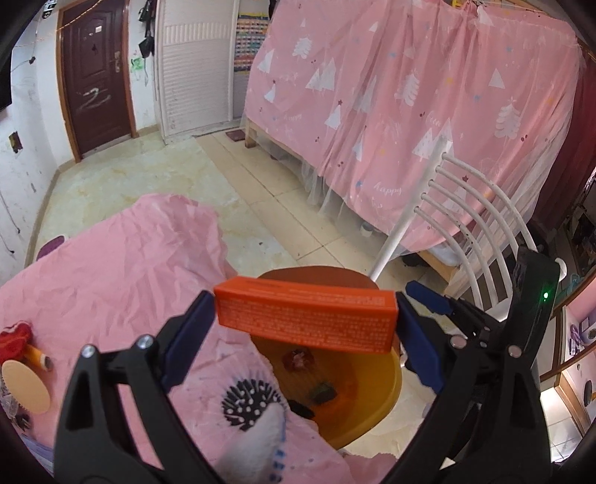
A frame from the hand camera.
the orange box at <304, 317>–the surface at <235, 416> distance: 104 millimeters
the surface at <231, 115> camera range: 2187 millimeters
